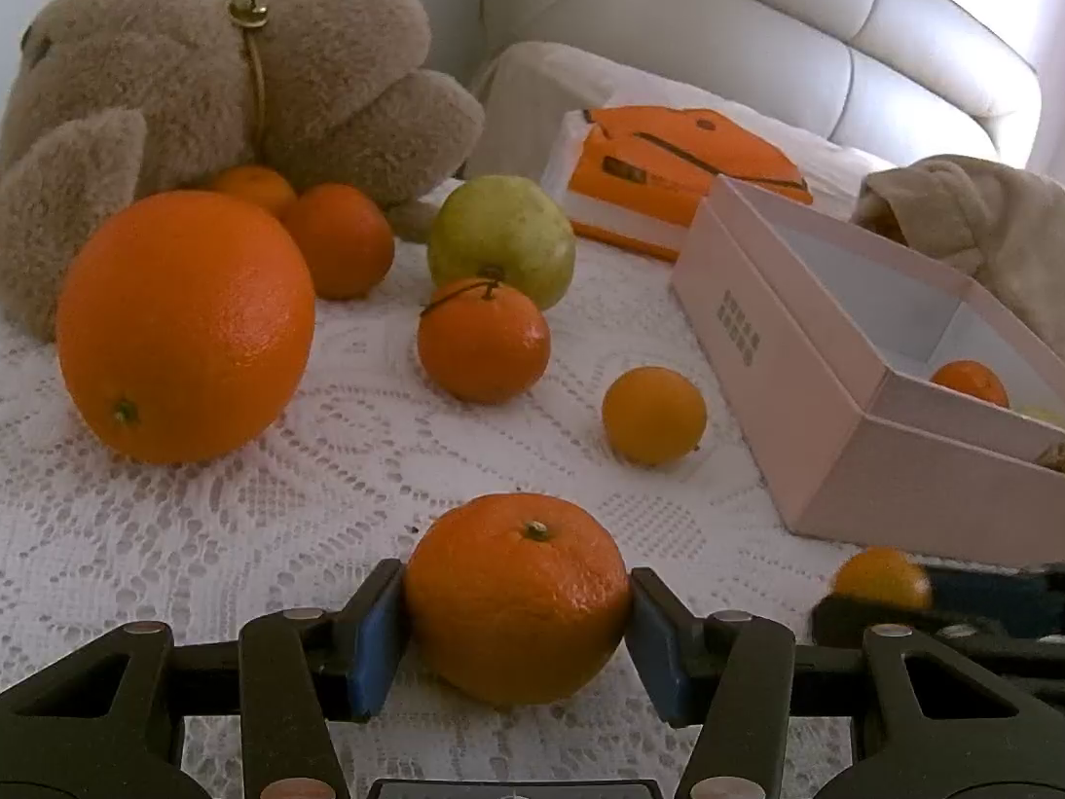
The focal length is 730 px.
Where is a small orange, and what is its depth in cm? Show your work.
Location: (653, 413)
Opposite edges: (601, 417), (709, 417)
Size in pixels = 709 − 601 = 108 px
Actual size ≈ 3.7 cm
Distance from the camera = focal length × actual size / size in pixels = 730 × 3.7 / 108 = 25.0 cm
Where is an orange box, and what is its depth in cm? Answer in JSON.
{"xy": [685, 165], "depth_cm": 39.1}
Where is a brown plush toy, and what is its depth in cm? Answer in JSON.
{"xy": [216, 89], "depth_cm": 24.7}
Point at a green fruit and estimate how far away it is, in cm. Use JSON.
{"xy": [503, 234], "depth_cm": 26.2}
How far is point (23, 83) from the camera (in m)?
0.219
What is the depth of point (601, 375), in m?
0.283
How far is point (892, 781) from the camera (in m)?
0.057
